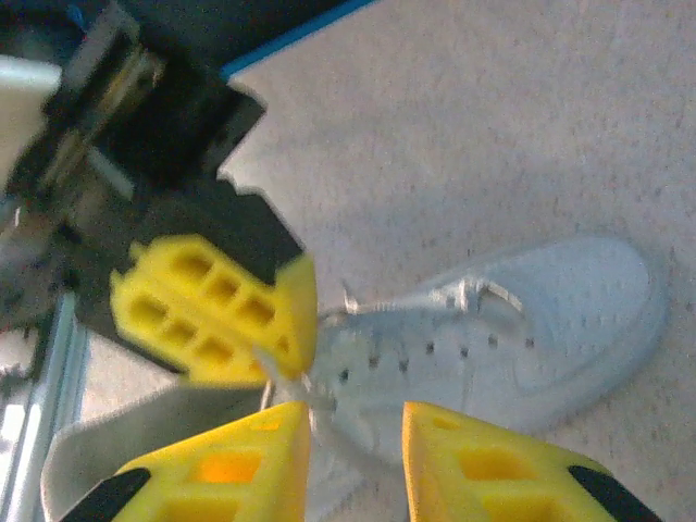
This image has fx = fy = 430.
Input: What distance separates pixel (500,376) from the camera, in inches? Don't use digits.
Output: Seven inches
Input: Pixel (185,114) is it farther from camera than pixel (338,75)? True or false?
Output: False
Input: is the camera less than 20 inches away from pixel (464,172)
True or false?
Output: True
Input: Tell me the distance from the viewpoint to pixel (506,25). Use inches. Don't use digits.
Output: Sixteen inches
